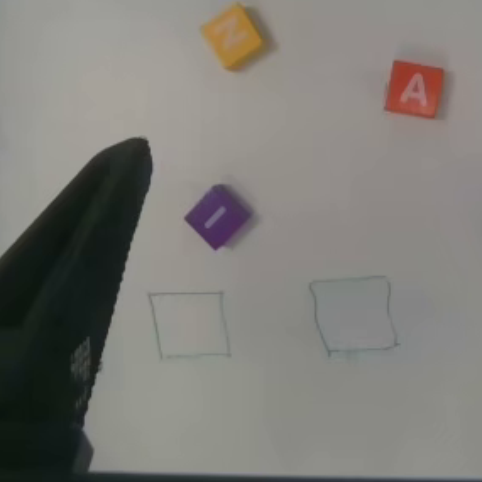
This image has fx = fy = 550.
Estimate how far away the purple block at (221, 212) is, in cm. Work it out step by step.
Actual size ≈ 3.2 cm
Endpoints: (200, 234), (236, 198)
Size in the image = √((236 - 200)² + (234 - 198)²) = 51 px
Distance from the camera = focal length · actual size / size in the image = 550 · 3.2 / 51 = 34.5 cm
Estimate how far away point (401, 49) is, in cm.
33.5
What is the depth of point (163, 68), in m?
0.357
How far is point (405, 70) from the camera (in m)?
0.321
